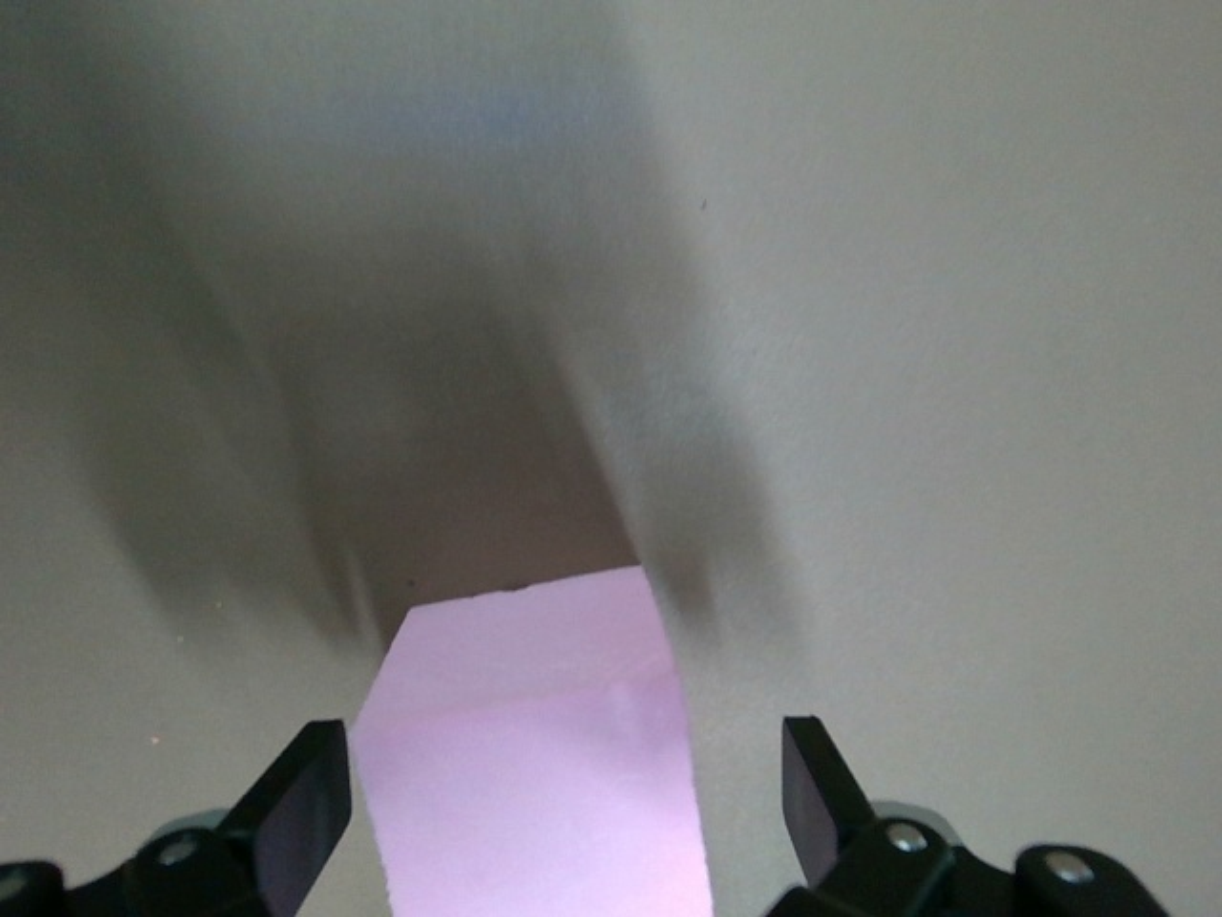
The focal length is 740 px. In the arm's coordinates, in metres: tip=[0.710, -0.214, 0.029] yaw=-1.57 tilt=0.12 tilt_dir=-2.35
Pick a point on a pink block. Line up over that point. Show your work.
Pink block: pixel (524, 753)
Spot straight below the gripper: (566, 730)
Error right in the image ≈ -0.008 m
Error up in the image ≈ 0.011 m (measured parallel to the ground, though from here the point appears below the landing spot)
Image right, in the arm's axes = (cos(yaw), sin(yaw)) = (cos(-1.57), sin(-1.57)) = (0.001, -1.000)
Image up, in the arm's axes = (-sin(yaw), cos(yaw)) = (1.000, 0.001)
Move = error right · image right + error up · image up = -0.008 · (0.001, -1.000) + 0.011 · (1.000, 0.001) = (0.011, 0.008) m
New position = tip + move = (0.710, -0.214) + (0.011, 0.008) = (0.721, -0.206) m
Distance to move = √(0.011² + 0.008²) = 0.014 m
Lined up to begin with (within 0.02 m)? 0.014 < 0.02, so yes
